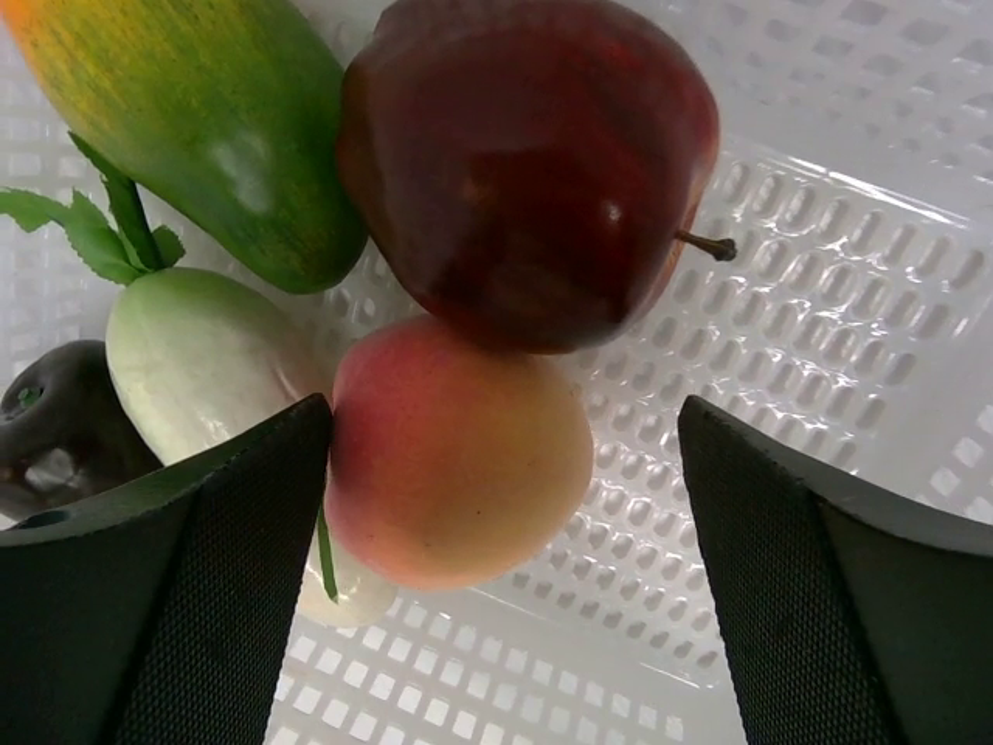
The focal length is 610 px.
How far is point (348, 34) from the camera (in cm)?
18.2
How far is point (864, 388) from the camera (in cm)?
18.2
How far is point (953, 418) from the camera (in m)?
0.177
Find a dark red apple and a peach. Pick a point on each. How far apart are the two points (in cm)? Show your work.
Dark red apple: at (529, 140), depth ≈ 11.1 cm
Peach: at (463, 449), depth ≈ 13.4 cm
Difference in the image plane ≈ 6.1 cm
Depth difference = 13.4 − 11.1 = 2.3 cm
Distance = √(difference in the image plane² + depth difference²) = √(6.1² + 2.3²) = 6.5 cm
